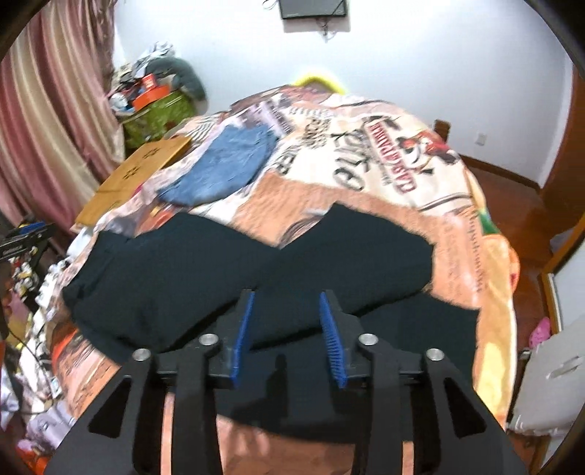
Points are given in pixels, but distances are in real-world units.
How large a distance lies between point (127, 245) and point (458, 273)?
538 millimetres

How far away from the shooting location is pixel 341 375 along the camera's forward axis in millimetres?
64

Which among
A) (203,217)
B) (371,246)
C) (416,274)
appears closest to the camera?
(416,274)

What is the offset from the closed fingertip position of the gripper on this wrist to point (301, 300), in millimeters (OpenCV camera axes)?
(15, 22, 93)

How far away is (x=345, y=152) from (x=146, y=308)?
1.440ft

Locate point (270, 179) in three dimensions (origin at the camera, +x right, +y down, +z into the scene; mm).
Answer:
(-28, -112, 395)

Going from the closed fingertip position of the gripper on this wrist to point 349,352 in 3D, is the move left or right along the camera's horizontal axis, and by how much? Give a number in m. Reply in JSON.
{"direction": "right", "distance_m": 0.021}

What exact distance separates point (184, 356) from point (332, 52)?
158.6 cm

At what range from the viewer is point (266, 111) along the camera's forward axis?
64.3 centimetres

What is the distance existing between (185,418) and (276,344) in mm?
163

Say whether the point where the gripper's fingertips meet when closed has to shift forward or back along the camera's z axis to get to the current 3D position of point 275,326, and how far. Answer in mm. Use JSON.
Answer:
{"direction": "forward", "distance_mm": 75}

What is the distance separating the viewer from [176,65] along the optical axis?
1099 millimetres

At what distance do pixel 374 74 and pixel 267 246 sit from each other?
145.1cm

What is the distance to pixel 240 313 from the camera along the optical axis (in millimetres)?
96

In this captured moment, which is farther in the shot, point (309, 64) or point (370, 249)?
point (309, 64)

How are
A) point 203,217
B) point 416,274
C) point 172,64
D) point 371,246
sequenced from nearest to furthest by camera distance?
point 416,274, point 371,246, point 203,217, point 172,64

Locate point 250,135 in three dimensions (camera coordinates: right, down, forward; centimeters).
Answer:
(-9.8, -29.8, 57.2)

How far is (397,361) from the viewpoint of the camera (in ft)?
0.20

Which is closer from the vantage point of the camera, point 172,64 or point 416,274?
point 416,274

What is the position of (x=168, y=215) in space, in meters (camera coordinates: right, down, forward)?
(-0.254, -0.058, 0.439)

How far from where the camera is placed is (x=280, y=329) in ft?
0.66

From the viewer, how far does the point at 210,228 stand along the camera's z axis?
0.30 metres

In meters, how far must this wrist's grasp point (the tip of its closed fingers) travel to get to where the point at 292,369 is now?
0.09

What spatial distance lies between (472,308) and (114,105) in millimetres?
2214

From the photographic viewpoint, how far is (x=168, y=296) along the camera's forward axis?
0.23 m

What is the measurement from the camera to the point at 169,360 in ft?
0.22

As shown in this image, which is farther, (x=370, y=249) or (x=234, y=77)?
(x=234, y=77)
